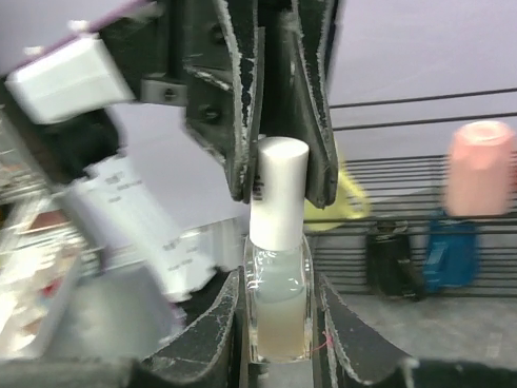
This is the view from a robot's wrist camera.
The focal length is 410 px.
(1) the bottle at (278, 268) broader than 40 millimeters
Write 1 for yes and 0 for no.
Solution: 0
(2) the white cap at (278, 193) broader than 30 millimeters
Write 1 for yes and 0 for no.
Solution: 0
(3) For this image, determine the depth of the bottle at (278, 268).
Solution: 120 millimeters
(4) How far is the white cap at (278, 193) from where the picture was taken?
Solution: 114 millimeters
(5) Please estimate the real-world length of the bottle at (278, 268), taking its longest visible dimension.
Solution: 69 millimeters
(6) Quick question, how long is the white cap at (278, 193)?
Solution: 33 millimeters
